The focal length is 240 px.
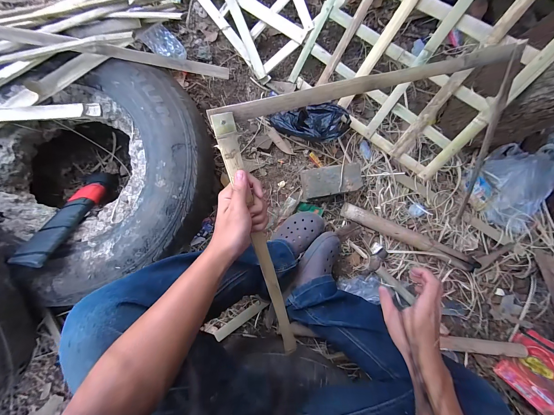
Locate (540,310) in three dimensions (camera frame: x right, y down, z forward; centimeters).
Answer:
(83.0, 32.6, 74.4)

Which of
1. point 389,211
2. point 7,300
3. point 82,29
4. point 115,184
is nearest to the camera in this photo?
point 7,300

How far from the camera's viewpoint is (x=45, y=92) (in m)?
0.496

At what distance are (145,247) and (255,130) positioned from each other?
1.484 ft

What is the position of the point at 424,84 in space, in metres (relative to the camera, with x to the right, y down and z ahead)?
(0.482, -0.400, 0.771)

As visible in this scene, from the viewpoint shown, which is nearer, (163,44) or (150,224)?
(150,224)

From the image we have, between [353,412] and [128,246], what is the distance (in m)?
0.532

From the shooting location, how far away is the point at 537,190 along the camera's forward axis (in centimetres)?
74.7

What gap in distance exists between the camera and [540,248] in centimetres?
75.8

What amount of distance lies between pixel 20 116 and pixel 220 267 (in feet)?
1.820

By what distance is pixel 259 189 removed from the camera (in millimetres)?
330

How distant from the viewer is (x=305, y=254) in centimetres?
63.5

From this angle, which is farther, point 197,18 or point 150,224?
point 197,18

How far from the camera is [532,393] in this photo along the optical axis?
0.672m

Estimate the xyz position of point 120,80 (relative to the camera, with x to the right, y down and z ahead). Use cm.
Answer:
(-32.6, -26.6, 49.4)

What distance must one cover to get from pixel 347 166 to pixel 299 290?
14.37 inches

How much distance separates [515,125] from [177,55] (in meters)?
0.953

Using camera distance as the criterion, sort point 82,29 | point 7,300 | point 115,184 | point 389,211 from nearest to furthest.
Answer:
point 7,300
point 82,29
point 115,184
point 389,211

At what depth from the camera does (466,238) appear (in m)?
0.744

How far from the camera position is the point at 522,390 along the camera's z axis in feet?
2.243

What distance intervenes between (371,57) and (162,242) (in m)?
0.696

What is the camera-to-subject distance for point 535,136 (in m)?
0.776
